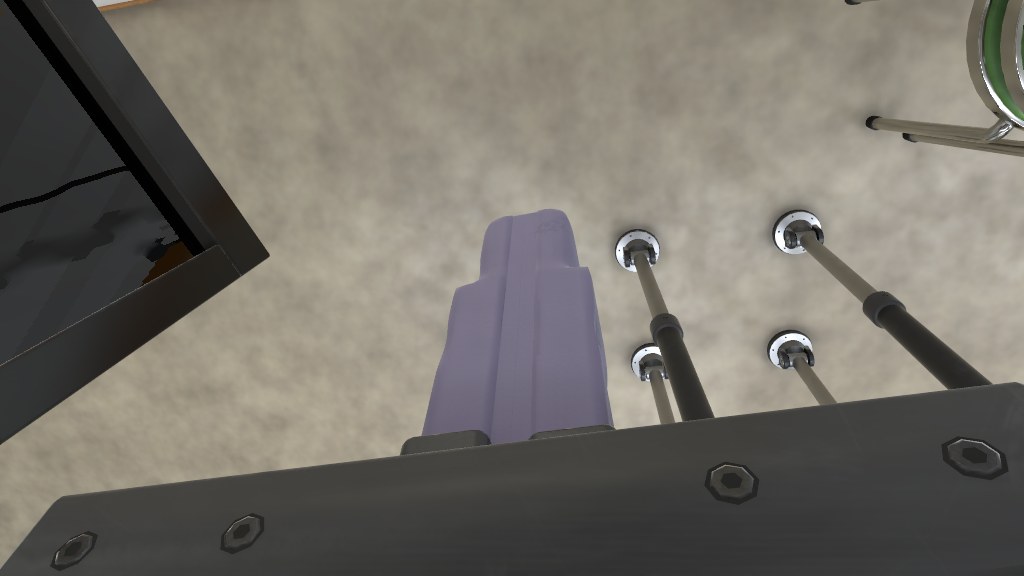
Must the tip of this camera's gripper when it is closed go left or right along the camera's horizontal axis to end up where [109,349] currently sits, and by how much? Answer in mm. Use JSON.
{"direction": "left", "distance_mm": 208}

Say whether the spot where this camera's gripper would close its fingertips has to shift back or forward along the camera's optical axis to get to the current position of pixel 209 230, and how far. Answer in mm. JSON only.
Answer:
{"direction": "forward", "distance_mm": 263}

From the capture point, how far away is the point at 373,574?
0.057 m

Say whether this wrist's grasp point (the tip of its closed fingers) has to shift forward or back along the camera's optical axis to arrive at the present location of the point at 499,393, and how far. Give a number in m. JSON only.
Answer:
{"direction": "back", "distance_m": 0.058}

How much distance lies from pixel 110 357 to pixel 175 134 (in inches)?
7.45

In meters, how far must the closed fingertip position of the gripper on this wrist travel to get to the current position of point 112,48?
0.400

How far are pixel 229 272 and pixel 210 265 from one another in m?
0.016

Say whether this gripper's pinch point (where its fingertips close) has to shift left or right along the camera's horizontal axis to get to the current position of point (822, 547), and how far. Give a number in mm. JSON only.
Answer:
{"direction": "right", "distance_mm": 20}

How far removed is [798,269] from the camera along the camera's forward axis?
52.81 inches

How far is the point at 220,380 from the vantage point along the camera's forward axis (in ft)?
5.200

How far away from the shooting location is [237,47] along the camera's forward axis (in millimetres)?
1274

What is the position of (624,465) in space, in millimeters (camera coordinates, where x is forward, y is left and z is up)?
(61, -11, -18)

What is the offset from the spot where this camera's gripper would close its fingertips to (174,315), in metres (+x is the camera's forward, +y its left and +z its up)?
(0.202, 0.202, -0.026)

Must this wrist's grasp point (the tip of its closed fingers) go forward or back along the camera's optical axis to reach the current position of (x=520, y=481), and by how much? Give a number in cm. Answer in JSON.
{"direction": "back", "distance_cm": 9.0}

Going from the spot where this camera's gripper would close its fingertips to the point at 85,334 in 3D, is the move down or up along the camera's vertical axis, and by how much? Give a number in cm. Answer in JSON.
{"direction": "down", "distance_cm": 3.3}

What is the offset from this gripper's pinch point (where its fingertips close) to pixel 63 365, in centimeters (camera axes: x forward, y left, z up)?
(13.0, 21.3, -4.6)

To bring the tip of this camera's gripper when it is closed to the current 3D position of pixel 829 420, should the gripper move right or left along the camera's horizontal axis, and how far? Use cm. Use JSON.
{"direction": "right", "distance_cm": 2.6}

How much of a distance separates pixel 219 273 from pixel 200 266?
0.015 m

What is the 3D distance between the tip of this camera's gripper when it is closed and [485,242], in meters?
0.018

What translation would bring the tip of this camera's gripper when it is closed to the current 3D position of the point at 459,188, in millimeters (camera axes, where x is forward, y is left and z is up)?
(1190, 121, 209)
